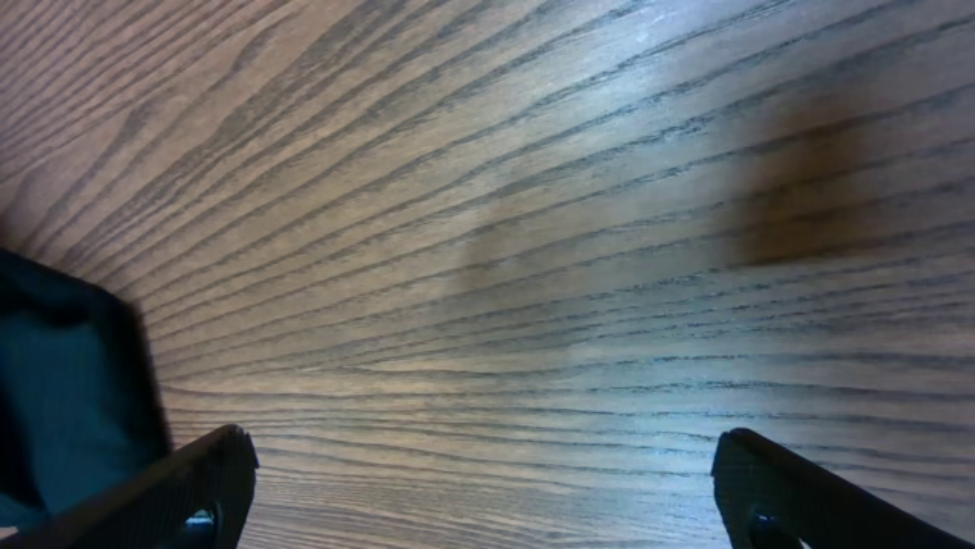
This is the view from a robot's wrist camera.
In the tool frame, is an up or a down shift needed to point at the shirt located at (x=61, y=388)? Down
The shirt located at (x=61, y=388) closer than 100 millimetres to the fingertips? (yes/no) No
